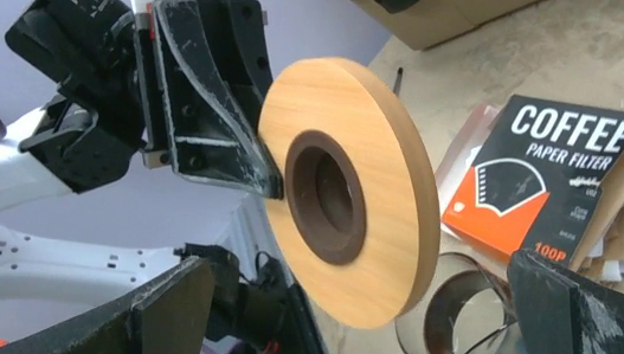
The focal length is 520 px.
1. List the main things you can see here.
Wooden disc, robot grippers, robot arm parts, printed box, glass container, cardboard box
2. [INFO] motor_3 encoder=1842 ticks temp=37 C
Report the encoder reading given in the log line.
The encoder reading is 1842 ticks.
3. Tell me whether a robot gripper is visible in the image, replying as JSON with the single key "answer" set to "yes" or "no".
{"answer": "yes"}
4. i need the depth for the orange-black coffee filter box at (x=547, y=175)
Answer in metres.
Approximately 0.360 m
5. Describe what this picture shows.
A robot gripper holds a round wooden disc with a dark brown recessed center above a cluttered tabletop, with other robot arm parts in view.
